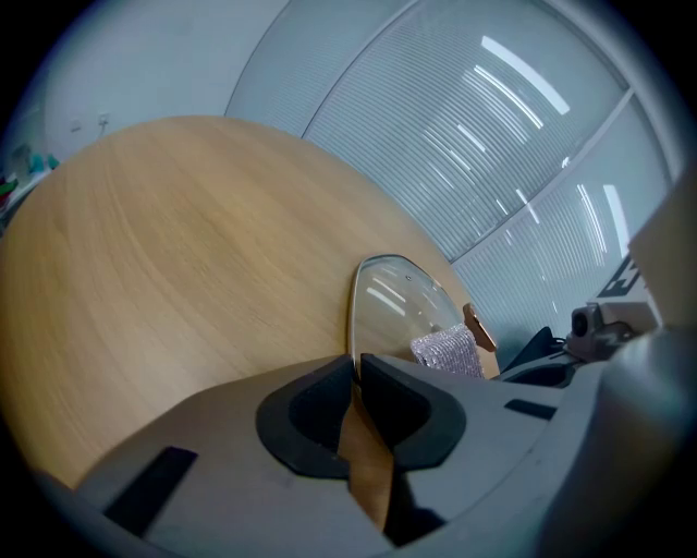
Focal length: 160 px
the spot at <220, 203> distance from lens: 12 cm
farther from viewpoint the spot at <367, 262> vs the spot at <319, 192>: the spot at <319, 192>
the spot at <344, 259> camera distance: 19 cm
foreground pick, the spot at <280, 243> vs the spot at <390, 218>: the spot at <280, 243>
depth to the spot at <362, 274>: 19 cm
